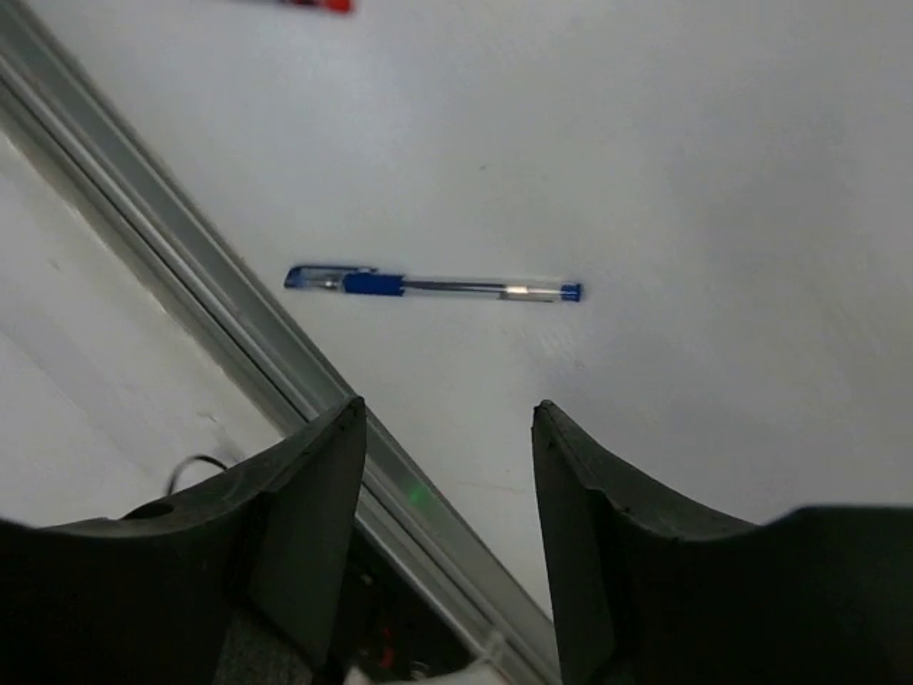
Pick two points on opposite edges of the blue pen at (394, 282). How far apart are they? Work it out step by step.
Physical size ≈ 14.6 cm
Endpoints: (287, 276), (581, 294)
Size in pixels = √((581 − 287)² + (294 − 276)²) = 295 px
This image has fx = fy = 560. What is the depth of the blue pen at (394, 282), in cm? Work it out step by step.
Depth = focal length × physical size / size in pixels = 560 × 14.6 / 295 = 27.7 cm
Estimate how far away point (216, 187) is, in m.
0.279
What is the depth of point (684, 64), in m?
0.196
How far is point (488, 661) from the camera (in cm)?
37.8
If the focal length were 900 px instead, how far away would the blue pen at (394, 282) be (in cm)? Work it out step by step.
Depth = focal length × physical size / size in pixels = 900 × 14.6 / 295 = 44.5 cm
